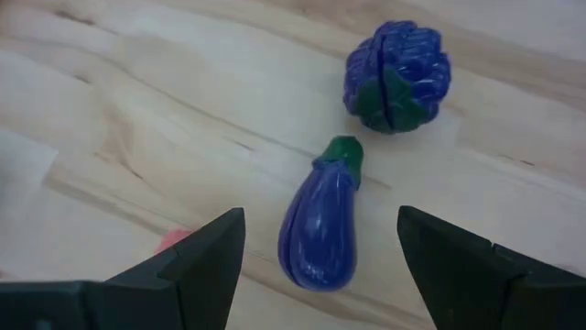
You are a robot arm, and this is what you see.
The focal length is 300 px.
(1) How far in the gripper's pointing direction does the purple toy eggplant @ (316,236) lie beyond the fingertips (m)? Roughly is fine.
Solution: 0.01 m
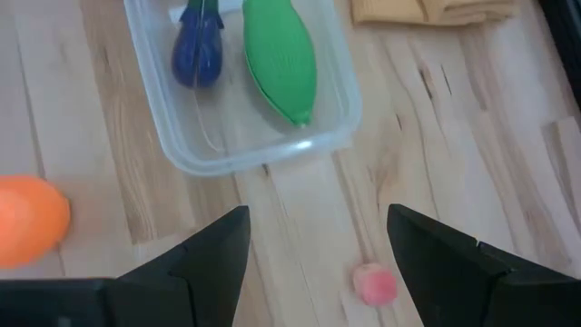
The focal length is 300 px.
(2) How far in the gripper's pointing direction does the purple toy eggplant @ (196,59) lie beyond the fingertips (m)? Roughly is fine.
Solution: 0.11 m
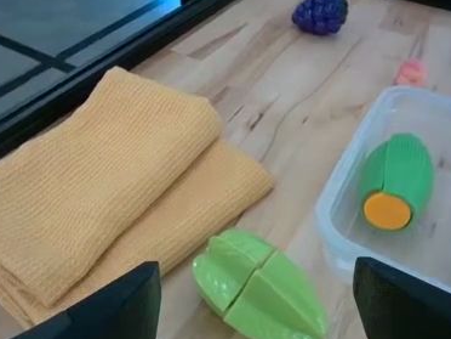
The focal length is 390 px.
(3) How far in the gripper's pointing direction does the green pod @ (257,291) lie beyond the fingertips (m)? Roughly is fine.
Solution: 0.08 m
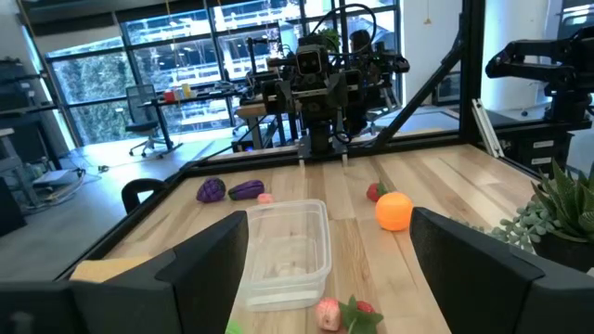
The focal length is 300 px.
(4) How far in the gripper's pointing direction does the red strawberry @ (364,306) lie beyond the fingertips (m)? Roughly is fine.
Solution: 0.13 m
